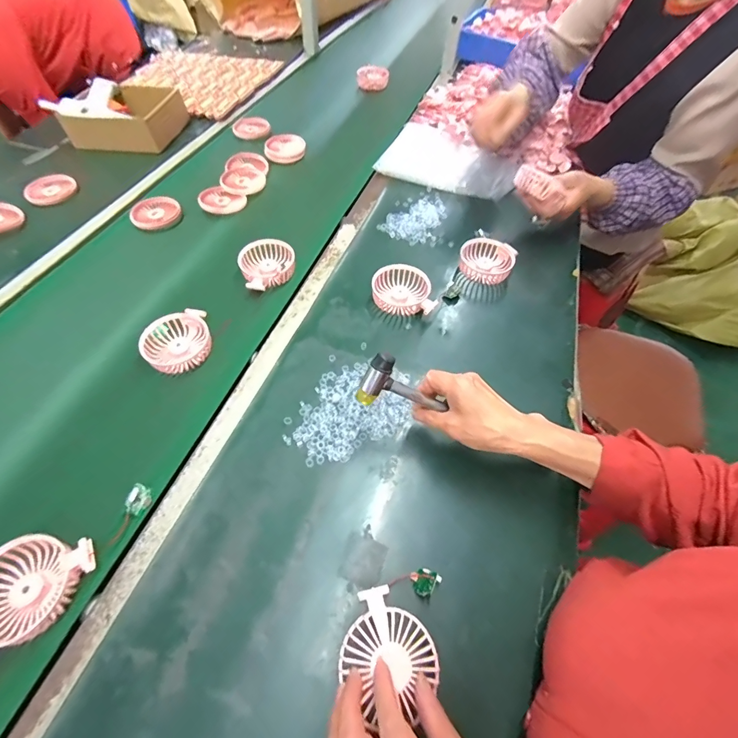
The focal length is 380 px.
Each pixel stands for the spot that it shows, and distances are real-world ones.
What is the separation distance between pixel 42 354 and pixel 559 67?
1.088m

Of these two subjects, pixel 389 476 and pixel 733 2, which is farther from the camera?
pixel 733 2

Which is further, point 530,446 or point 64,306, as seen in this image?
point 64,306

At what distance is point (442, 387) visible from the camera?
39.8 cm

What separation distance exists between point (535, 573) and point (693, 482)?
17.2cm

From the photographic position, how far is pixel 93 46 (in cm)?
103.7

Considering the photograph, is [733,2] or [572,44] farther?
[572,44]

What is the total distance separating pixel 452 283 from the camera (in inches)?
24.25

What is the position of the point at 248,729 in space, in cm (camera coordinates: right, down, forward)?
(-10.2, 30.6, 32.5)

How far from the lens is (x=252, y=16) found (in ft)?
4.373

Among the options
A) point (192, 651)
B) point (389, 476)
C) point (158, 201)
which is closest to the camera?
point (192, 651)

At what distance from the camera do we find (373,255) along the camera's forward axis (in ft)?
2.198

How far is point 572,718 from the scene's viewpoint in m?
0.254

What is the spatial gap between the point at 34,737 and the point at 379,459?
14.70 inches

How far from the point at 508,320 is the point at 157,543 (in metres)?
0.534

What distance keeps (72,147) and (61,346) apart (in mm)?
503

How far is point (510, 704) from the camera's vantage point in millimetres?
333

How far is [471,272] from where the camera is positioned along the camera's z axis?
626 millimetres

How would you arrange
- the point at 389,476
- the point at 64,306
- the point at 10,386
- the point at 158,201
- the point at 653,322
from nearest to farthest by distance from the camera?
the point at 389,476, the point at 10,386, the point at 64,306, the point at 158,201, the point at 653,322

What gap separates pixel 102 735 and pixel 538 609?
0.398m

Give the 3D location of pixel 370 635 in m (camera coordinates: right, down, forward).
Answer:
(0.001, 0.234, 0.336)

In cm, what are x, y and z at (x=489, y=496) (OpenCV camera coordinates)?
(14.1, 14.9, 44.8)

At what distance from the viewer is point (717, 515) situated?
12.70 inches
